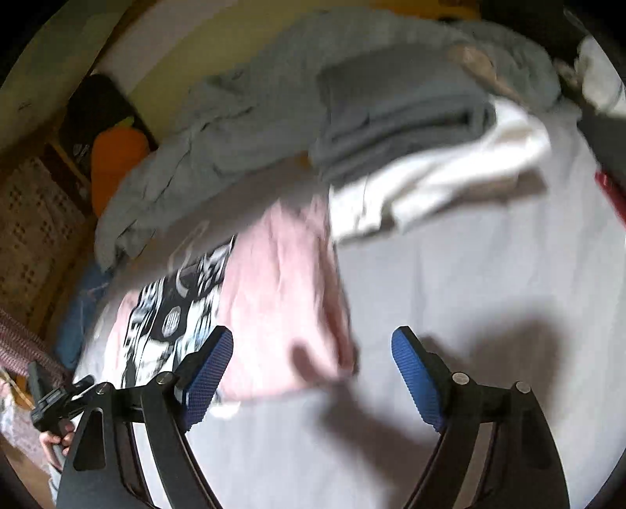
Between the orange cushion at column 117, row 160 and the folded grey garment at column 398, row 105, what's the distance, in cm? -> 112.6
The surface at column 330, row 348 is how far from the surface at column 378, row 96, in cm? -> 19.7
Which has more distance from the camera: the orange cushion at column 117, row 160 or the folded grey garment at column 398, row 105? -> orange cushion
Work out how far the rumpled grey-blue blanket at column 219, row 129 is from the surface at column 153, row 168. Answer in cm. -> 30.2
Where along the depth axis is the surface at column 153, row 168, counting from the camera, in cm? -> 58.8
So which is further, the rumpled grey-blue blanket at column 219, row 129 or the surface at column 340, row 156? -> rumpled grey-blue blanket at column 219, row 129
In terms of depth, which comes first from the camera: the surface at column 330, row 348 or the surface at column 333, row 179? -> surface at column 330, row 348
